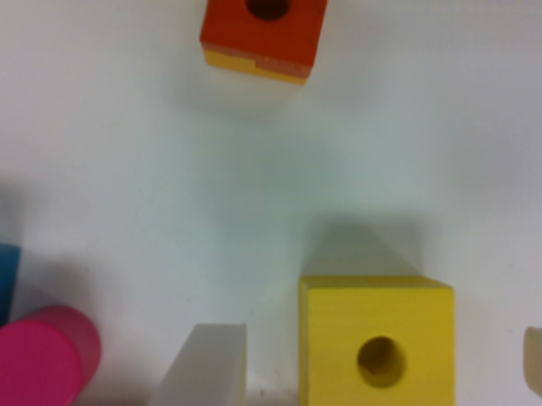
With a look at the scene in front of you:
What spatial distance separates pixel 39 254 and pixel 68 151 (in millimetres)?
41

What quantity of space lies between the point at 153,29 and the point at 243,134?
0.054m

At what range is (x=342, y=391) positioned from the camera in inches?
6.92

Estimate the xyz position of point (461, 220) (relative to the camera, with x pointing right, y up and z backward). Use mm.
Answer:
(75, -8, -208)

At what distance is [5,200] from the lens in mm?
202

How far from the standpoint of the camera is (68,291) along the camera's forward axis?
0.202m

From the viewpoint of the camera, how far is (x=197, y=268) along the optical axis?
204mm

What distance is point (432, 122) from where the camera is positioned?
0.684ft

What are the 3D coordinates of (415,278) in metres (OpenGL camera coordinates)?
(0.055, -0.030, -0.201)

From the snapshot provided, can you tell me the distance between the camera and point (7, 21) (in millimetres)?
204

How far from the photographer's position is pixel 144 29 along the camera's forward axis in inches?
8.09

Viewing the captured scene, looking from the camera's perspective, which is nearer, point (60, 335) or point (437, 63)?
point (60, 335)

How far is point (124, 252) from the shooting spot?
0.203 meters

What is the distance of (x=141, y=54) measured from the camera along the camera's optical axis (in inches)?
8.08

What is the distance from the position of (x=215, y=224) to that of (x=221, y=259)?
0.014 m

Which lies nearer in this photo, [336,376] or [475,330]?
[336,376]

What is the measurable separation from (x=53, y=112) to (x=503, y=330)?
0.646ft

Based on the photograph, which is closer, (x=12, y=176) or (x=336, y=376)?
(x=336, y=376)

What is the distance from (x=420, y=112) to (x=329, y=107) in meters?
0.037

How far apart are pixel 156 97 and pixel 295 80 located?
0.055 meters

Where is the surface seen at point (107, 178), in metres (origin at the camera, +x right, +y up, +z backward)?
(-0.064, 0.009, -0.204)
